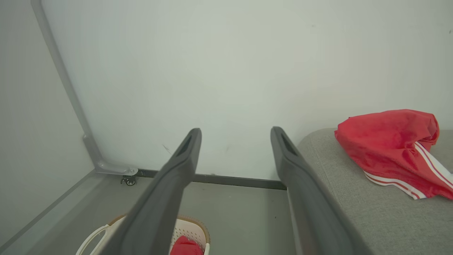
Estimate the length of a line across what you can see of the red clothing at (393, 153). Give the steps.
True span ~ 13.3 cm
Endpoints: (393, 110), (393, 185)
Span in pixels = 185 - 110 = 75 px
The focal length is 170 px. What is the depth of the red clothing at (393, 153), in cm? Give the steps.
Depth = focal length * true span / span in pixels = 170 * 13.3 / 75 = 30.1 cm
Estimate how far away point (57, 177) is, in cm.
63.3
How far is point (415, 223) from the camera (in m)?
0.23
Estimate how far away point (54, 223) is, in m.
0.62
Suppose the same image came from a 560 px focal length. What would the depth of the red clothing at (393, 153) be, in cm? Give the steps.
Depth = focal length * true span / span in pixels = 560 * 13.3 / 75 = 99.3 cm
